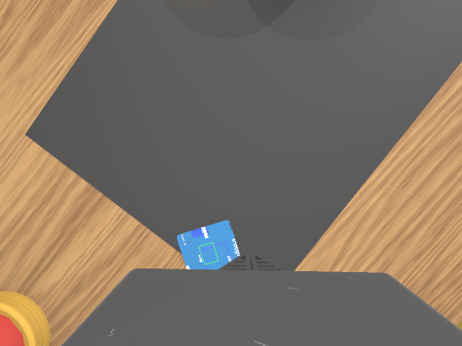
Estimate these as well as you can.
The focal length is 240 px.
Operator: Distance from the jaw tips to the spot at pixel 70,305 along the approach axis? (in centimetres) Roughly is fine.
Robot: 6 centimetres
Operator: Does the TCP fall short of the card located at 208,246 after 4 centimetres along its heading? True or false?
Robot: true
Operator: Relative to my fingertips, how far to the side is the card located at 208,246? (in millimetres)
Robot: left by 36 millimetres
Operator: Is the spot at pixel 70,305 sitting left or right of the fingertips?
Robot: left
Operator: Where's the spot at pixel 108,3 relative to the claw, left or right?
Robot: left
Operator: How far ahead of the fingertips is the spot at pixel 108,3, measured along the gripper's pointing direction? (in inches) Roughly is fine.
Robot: 3 inches
